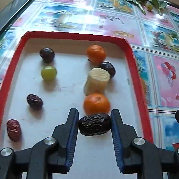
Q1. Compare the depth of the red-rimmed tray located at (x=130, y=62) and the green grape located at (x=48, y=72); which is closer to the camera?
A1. the green grape

